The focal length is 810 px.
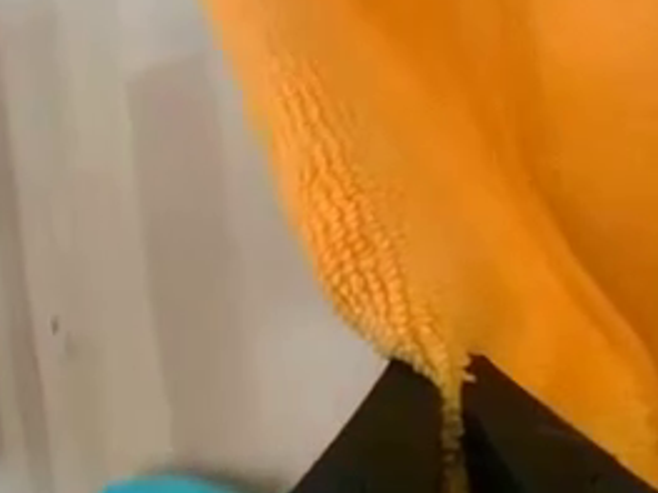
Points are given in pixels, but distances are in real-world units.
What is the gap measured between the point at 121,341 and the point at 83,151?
0.066 m

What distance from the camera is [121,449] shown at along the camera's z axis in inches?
11.02

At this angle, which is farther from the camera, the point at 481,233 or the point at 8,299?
the point at 8,299

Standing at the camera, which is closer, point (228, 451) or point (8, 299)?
point (228, 451)

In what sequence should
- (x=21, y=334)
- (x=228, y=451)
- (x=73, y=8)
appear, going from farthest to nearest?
(x=21, y=334), (x=73, y=8), (x=228, y=451)

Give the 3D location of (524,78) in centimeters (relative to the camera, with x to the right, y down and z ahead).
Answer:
(3.5, -3.0, 14.5)

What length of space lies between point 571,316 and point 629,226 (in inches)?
0.93

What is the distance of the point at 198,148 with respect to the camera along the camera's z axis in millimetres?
233

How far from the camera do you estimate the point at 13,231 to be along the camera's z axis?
1.089 feet

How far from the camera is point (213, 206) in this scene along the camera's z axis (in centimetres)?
23.0

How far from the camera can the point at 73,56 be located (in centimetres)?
28.3

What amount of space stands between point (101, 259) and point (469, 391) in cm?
20.6

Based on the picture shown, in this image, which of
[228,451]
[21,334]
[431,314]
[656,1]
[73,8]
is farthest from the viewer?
[21,334]

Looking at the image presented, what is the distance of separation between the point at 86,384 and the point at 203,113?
12.0cm

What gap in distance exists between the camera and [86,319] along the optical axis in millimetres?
291

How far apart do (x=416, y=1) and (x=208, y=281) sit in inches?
4.51

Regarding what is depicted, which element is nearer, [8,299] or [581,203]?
[581,203]

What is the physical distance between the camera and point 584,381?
0.388 ft

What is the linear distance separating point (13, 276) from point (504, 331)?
0.269 metres

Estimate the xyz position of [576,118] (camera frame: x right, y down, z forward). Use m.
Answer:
(0.044, -0.022, 0.141)

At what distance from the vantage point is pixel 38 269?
1.040 feet

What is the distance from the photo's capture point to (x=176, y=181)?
0.797ft

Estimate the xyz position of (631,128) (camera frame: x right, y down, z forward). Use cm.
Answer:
(5.2, -2.0, 13.6)
